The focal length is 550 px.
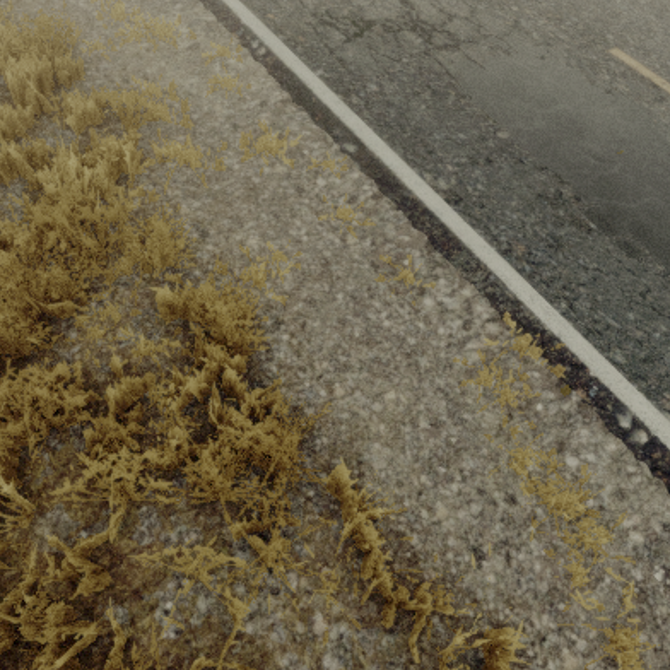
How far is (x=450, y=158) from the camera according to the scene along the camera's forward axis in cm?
512

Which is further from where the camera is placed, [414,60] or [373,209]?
[414,60]

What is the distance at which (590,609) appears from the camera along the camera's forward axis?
134 inches

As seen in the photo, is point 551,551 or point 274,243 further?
point 274,243

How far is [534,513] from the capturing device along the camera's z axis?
367 cm

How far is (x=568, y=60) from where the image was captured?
6293mm

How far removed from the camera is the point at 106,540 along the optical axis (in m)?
3.09

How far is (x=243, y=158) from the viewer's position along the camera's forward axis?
15.8 feet

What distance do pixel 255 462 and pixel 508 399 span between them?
187 cm

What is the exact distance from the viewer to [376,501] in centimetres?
317

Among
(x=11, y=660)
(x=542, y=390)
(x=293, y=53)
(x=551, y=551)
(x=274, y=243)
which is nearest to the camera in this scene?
(x=11, y=660)

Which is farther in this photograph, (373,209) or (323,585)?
(373,209)

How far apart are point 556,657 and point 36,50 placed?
20.0 feet

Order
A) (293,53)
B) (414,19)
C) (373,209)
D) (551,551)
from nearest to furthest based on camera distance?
(551,551) < (373,209) < (293,53) < (414,19)

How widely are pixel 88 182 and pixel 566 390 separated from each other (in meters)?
3.72

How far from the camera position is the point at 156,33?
5586mm

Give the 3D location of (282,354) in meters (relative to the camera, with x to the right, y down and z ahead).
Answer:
(-0.39, 0.13, 3.90)

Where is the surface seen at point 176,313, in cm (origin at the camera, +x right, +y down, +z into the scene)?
(-114, -16, 383)

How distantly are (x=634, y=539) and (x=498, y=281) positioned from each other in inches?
78.2

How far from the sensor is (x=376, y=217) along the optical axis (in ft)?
15.6

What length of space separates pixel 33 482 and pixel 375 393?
2247mm

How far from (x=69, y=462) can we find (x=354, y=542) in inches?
70.7

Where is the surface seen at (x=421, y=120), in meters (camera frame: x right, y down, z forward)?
(0.83, -2.11, 5.34)
